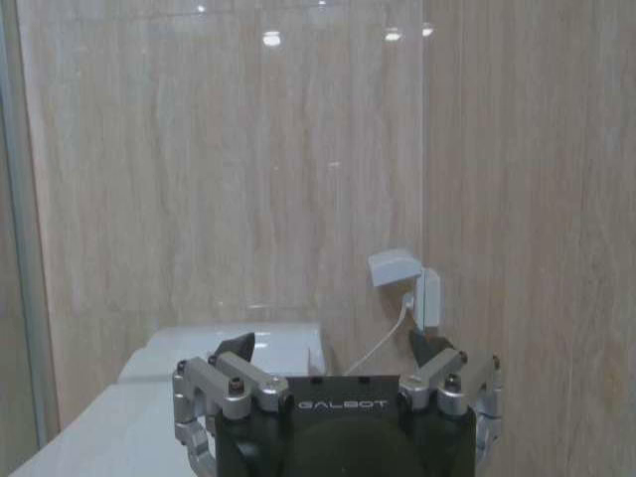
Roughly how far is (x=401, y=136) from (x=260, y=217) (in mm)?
402

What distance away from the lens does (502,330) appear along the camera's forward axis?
1.528 ft

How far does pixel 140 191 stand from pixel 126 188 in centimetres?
3.9

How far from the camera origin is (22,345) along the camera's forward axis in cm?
87.9

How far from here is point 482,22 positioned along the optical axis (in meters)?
0.518

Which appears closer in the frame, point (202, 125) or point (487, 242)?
point (487, 242)

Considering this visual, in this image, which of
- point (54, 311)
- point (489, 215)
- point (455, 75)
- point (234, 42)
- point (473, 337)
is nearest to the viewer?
point (489, 215)

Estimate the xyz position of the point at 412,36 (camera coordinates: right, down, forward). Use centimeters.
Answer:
(22.8, -39.1, 81.5)

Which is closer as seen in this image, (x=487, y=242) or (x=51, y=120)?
(x=487, y=242)

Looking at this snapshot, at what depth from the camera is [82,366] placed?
36.40 inches

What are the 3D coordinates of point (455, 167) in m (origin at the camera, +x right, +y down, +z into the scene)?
(0.259, -0.111, 0.629)

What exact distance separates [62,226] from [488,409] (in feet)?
3.586

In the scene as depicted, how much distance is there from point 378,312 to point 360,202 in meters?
0.229

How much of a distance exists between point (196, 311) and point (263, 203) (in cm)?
29.8

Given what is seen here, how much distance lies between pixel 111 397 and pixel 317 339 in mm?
395

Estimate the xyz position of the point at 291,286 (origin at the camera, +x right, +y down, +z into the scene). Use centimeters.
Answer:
(-8.3, 8.8, 88.4)

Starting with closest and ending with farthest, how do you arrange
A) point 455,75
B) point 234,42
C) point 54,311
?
point 455,75, point 234,42, point 54,311

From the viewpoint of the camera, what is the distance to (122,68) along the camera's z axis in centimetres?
84.9

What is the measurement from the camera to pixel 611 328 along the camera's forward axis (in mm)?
286

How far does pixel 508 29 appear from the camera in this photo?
44.6cm

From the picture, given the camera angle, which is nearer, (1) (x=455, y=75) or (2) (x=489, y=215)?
(2) (x=489, y=215)

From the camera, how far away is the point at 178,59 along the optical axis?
0.839m

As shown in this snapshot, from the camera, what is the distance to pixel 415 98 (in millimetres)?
828
